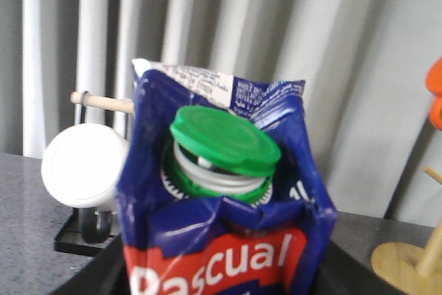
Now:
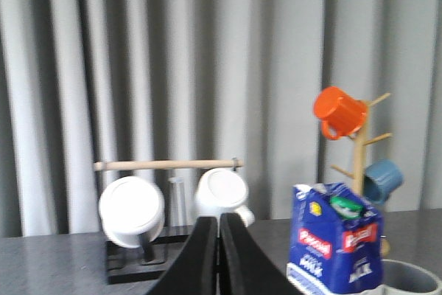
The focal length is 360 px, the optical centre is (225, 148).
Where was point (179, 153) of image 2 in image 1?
hidden
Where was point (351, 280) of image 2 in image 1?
out of view
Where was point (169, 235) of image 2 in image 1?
hidden
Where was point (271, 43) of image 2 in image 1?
out of view
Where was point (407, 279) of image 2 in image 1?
out of view
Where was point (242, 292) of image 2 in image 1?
on the gripper
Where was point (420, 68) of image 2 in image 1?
out of view
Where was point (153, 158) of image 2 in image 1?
hidden
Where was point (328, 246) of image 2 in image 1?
out of view
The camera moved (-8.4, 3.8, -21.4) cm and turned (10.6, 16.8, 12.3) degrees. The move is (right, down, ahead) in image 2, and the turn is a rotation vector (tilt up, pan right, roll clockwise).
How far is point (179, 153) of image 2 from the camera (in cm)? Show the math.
Match in image 1: hidden, so can't triangulate
Estimated depth ≈ 73.1 cm
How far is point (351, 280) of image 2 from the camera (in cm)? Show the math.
Match in image 1: out of view, so can't triangulate
Estimated depth ≈ 34.8 cm
